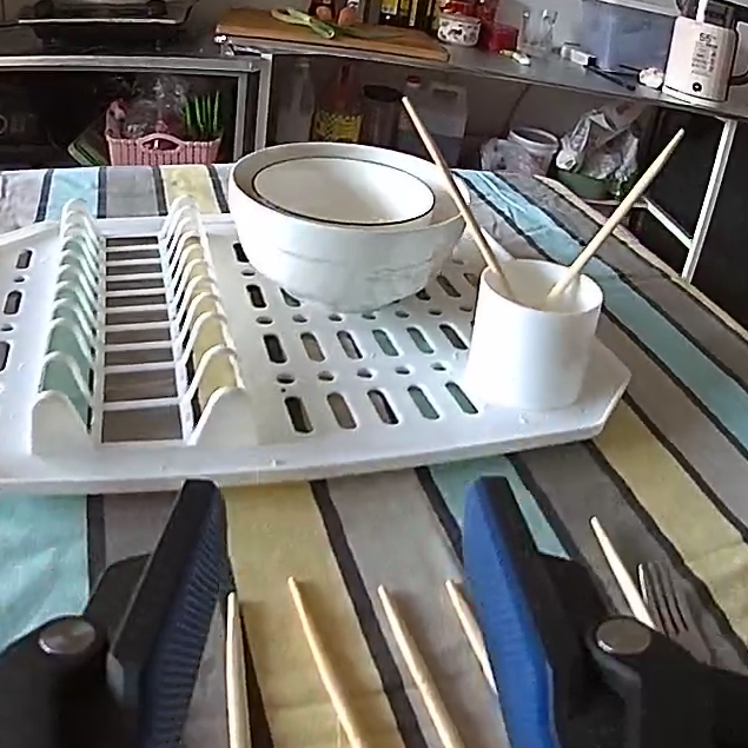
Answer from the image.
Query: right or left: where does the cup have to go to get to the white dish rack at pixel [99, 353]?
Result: left
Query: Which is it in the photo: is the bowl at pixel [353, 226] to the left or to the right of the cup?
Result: left
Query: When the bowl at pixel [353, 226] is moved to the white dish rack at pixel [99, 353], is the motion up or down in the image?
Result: down
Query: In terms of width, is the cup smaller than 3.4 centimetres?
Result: no
